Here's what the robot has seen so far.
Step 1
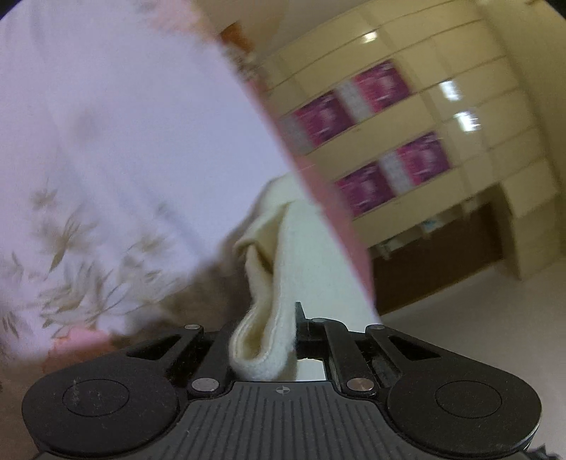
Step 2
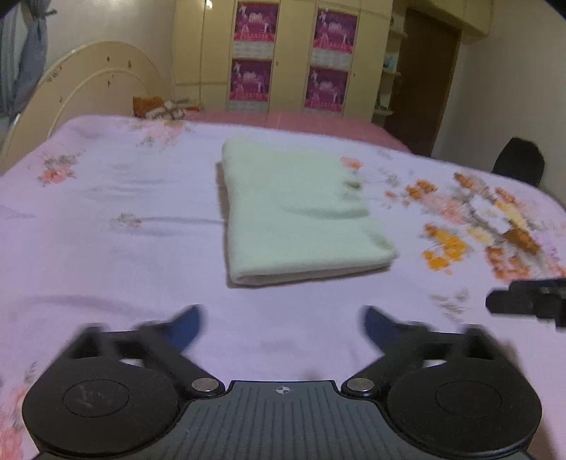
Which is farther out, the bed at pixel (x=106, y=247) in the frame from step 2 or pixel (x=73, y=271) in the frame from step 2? the bed at pixel (x=106, y=247) in the frame from step 2
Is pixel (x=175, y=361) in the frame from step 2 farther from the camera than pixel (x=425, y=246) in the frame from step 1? no
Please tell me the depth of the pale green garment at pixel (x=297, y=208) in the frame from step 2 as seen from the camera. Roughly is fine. around 0.3 m
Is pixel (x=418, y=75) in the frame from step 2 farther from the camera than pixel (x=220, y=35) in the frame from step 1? yes
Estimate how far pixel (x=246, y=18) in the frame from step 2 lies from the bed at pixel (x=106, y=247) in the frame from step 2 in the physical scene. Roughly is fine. around 2.6 m
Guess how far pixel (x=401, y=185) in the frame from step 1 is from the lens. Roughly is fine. around 2.2 m
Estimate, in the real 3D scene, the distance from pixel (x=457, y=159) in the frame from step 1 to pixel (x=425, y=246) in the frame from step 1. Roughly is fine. around 1.2 m
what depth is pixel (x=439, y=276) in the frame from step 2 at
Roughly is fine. around 0.3 m
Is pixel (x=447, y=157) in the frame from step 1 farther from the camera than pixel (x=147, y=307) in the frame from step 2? yes
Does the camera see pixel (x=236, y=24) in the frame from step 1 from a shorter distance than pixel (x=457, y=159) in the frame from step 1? yes
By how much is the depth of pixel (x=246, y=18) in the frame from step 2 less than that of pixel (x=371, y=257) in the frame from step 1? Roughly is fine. 1.2 m
